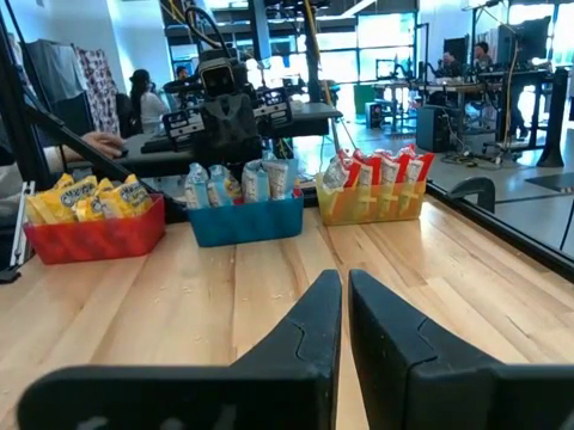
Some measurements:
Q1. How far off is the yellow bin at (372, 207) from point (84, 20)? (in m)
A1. 5.422 metres.

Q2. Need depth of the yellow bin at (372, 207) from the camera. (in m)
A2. 0.644 metres.

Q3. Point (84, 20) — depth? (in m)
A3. 4.809 metres.

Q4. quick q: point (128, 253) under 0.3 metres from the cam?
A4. No.

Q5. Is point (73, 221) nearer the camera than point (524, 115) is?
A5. Yes.

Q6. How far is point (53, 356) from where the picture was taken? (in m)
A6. 0.399 metres.

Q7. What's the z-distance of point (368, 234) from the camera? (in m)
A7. 0.617 metres.

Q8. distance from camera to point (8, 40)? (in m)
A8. 0.638 metres.

